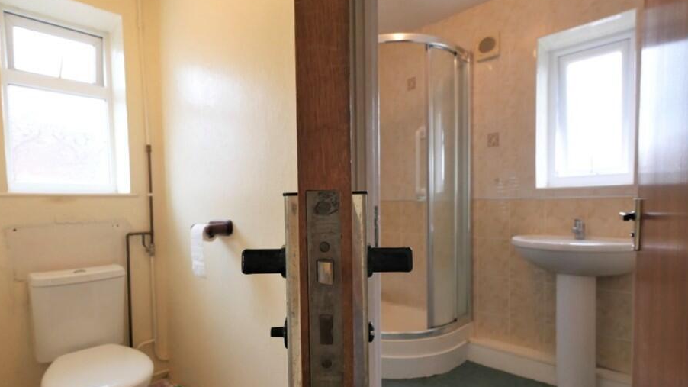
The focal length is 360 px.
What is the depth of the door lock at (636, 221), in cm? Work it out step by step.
Opposite edges: (635, 198), (635, 250)
Actual size ≈ 16.1 cm
Size in the image = 250 - 198 = 52 px
Distance from the camera = focal length · actual size / size in the image = 360 · 16.1 / 52 = 111.5 cm
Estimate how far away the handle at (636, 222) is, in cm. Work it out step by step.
Opposite edges: (635, 198), (635, 251)
Actual size ≈ 16.1 cm
Size in the image = 251 - 198 = 53 px
Distance from the camera = focal length · actual size / size in the image = 360 · 16.1 / 53 = 109.4 cm
